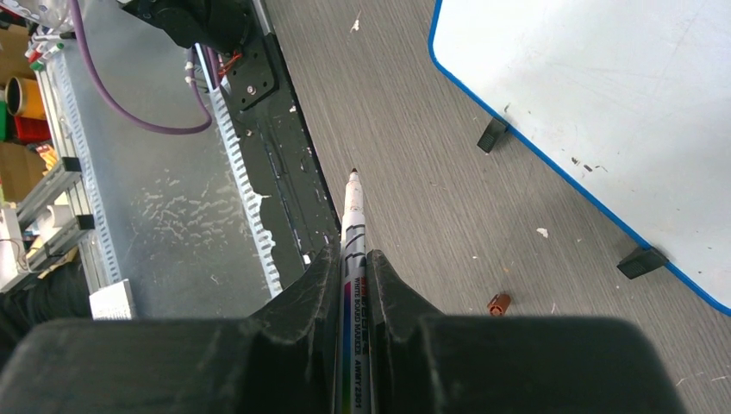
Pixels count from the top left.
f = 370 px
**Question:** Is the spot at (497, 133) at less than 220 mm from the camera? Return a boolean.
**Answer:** false

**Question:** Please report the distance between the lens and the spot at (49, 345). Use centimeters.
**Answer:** 3.3 cm

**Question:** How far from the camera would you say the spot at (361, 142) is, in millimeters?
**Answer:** 400 mm

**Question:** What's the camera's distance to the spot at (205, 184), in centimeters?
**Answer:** 52.6 cm

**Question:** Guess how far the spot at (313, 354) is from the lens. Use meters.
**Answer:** 0.065 m

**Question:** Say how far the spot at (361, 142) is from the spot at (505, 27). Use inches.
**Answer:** 7.4 in

